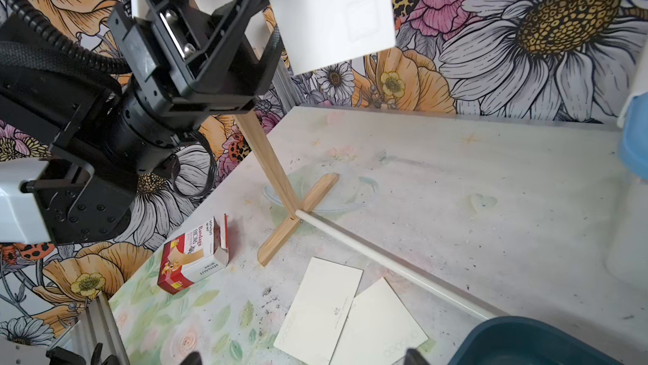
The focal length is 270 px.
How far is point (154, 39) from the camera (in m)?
0.167
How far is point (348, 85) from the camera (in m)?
0.706
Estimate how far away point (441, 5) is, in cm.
45.9
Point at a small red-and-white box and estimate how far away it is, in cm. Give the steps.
Position in the image: (196, 252)
Endpoints: (159, 275), (226, 238)
Size in pixels = √((226 − 159)² + (275 − 238)²) = 77 px
Physical size ≈ 15.2 cm
Distance from the camera = focal length × physical size / size in pixels = 270 × 15.2 / 77 = 53.3 cm
